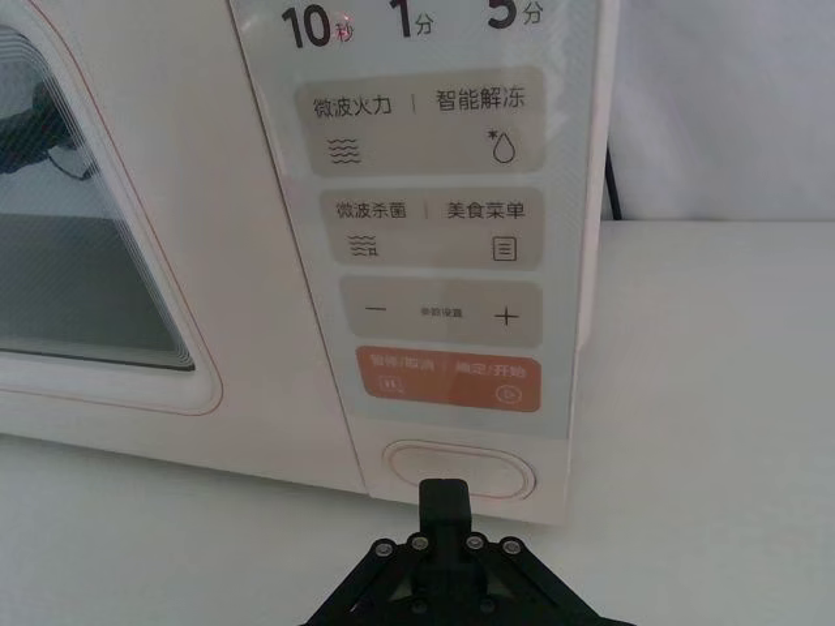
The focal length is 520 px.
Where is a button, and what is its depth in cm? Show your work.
Location: (497, 475)
Endpoints: (384, 459), (535, 480)
Span in the image = √((535 − 384)² + (480 − 459)²) = 152 px
Actual span ≈ 5.6 cm
Distance = focal length × actual span / span in the image = 520 × 5.6 / 152 = 19.2 cm
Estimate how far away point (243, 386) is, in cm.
19.4
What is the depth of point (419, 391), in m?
0.17
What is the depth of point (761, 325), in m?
0.30
